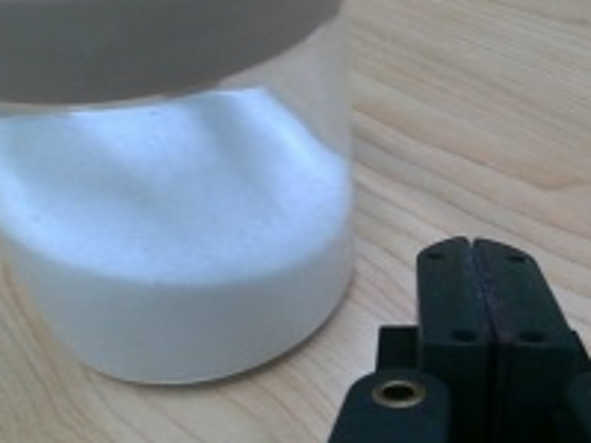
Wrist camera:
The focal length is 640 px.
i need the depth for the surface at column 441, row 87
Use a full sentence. The estimated depth of the surface at column 441, row 87 from the camera is 0.232 meters.
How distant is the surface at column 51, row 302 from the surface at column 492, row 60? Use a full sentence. The surface at column 51, row 302 lies at a distance from the surface at column 492, row 60 of about 0.179 meters.
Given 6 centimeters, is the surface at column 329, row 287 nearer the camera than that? no
